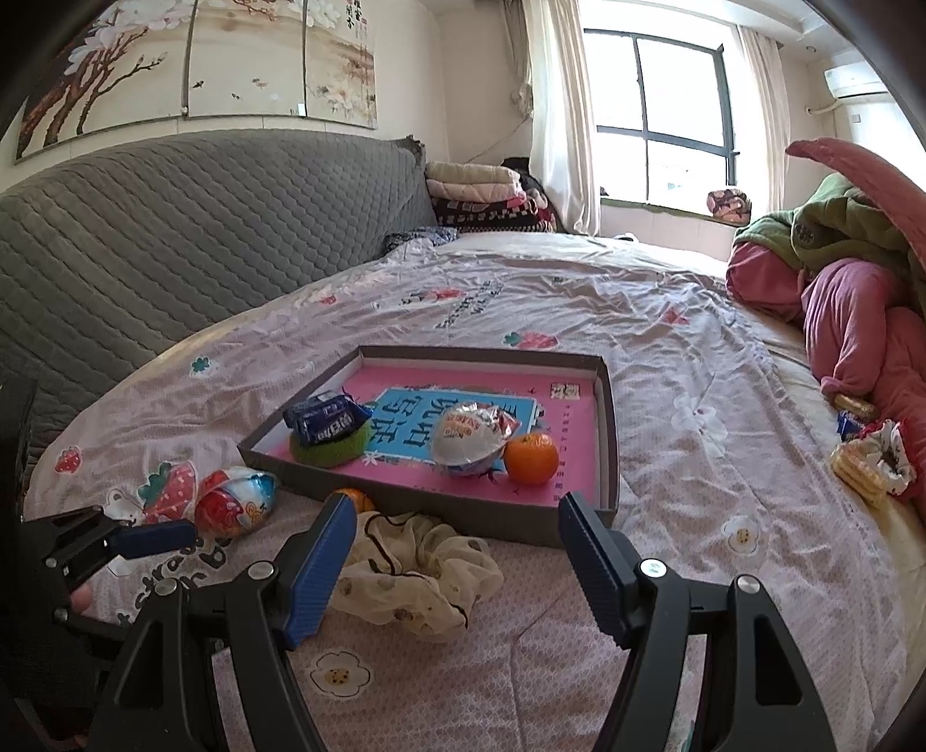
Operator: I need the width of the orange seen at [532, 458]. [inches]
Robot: 1.5 inches.
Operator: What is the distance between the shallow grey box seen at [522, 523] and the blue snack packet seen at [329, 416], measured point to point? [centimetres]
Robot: 17.4 centimetres.
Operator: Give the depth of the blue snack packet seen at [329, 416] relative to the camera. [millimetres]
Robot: 278 millimetres.
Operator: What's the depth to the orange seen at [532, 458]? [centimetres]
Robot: 23.6 centimetres.
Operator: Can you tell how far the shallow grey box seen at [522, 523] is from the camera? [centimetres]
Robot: 20.5 centimetres.
